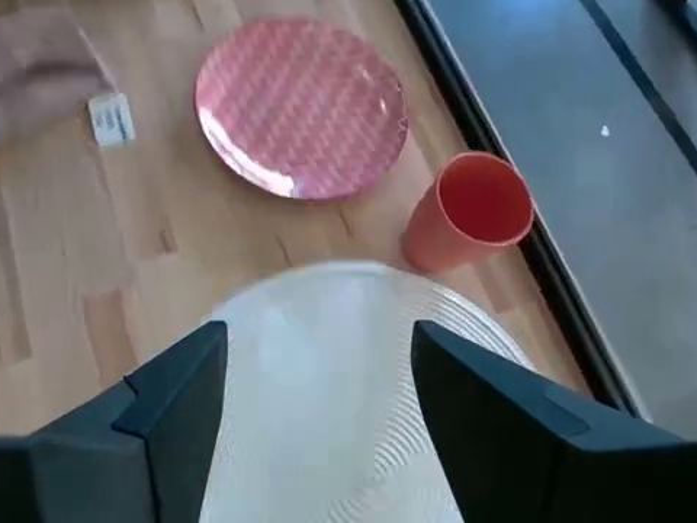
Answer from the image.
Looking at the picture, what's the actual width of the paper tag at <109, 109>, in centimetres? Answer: 3.6 centimetres
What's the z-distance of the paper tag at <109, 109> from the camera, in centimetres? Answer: 45.0 centimetres
